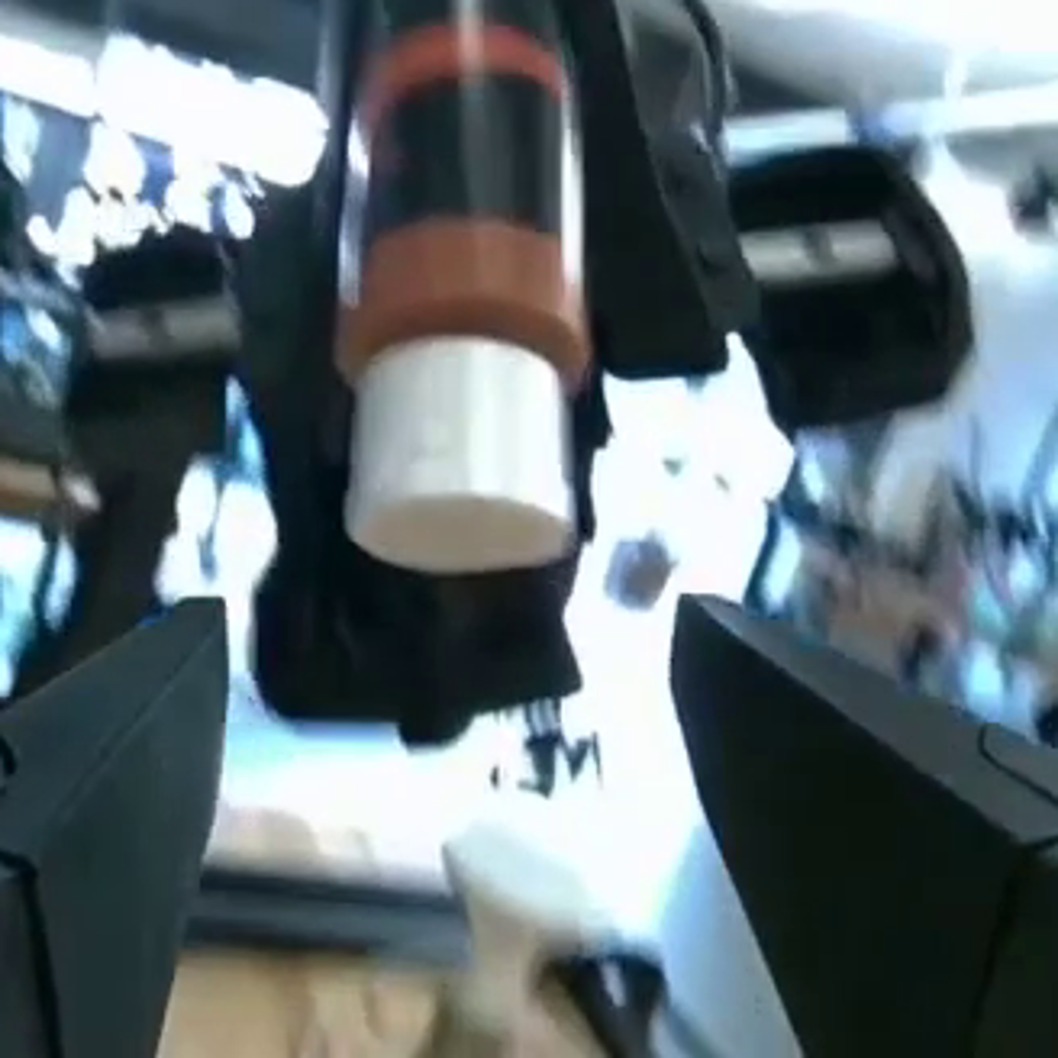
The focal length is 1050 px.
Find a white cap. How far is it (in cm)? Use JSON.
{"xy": [456, 498], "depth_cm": 12.0}
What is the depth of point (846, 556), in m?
3.857
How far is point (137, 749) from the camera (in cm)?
7.3
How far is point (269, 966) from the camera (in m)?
0.637
